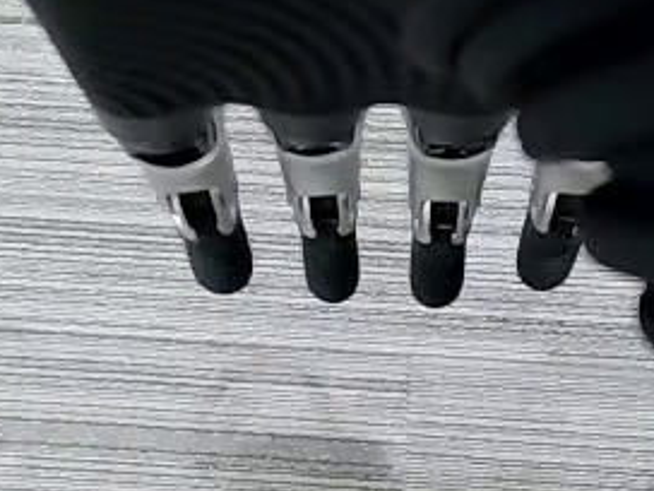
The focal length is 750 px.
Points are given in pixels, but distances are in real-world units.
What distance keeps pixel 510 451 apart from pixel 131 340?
1.080ft

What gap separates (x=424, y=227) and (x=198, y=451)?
481 millimetres

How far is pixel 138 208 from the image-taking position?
709mm

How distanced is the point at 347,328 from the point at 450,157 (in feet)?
1.656

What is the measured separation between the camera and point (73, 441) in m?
0.614

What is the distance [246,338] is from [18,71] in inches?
14.27

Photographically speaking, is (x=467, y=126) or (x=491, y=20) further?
(x=467, y=126)

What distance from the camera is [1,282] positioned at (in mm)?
688

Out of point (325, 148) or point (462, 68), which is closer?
point (462, 68)

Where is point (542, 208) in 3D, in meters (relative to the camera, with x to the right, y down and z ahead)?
(0.039, -0.007, 0.134)

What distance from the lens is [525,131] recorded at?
0.073 meters

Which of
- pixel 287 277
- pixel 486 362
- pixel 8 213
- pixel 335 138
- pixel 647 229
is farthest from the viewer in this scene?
pixel 8 213

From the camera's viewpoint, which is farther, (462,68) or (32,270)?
(32,270)

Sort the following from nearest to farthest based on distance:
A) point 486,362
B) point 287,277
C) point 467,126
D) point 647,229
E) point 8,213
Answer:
point 647,229 < point 467,126 < point 486,362 < point 287,277 < point 8,213

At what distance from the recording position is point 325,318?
0.638m

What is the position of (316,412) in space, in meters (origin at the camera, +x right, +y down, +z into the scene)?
(-0.010, 0.135, 0.601)

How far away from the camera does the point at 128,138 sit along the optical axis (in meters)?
0.127

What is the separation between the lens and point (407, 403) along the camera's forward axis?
1.950ft

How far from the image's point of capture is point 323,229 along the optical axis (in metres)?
0.180

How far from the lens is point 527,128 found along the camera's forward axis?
71 mm

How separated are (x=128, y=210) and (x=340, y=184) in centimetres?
57.3

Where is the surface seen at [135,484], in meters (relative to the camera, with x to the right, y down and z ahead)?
(-0.151, 0.189, 0.591)

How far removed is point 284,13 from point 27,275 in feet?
2.187
